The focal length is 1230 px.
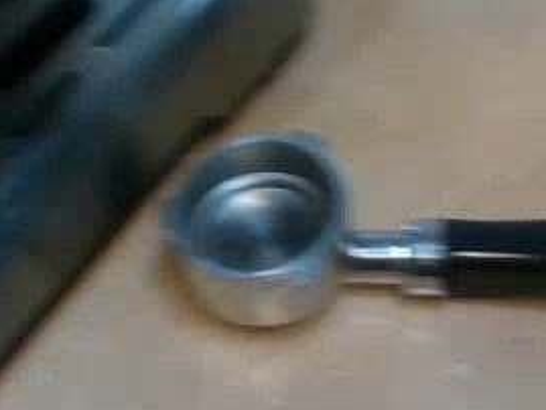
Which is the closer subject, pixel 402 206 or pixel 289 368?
pixel 289 368

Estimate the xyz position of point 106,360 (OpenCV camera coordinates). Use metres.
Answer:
(-0.056, 0.052, 0.412)

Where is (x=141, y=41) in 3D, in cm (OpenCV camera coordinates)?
(-4.6, -5.7, 42.8)

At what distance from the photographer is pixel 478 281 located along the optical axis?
1.353 ft

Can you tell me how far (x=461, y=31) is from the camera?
0.51 m

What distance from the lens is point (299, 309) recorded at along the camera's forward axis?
0.41m

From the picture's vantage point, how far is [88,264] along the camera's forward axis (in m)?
0.44

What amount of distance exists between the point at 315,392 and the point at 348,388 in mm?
11

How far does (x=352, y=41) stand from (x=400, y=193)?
3.29 inches

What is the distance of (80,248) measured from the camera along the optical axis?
1.344 ft

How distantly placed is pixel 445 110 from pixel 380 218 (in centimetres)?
6.0

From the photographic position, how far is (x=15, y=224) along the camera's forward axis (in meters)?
0.38

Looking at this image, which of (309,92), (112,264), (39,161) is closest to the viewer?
(39,161)

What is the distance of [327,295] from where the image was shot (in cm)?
41.3

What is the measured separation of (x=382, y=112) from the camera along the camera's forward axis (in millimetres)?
481

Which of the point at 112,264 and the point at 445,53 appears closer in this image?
the point at 112,264

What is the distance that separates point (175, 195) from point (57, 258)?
44mm

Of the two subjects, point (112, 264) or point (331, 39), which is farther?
point (331, 39)

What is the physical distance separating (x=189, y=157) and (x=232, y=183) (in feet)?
0.15

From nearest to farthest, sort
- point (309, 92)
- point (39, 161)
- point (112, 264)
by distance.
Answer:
point (39, 161) < point (112, 264) < point (309, 92)

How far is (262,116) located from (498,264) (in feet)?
0.39

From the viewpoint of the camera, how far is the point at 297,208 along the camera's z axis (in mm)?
425

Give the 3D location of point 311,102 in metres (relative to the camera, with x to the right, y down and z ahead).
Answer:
(0.015, -0.041, 0.486)
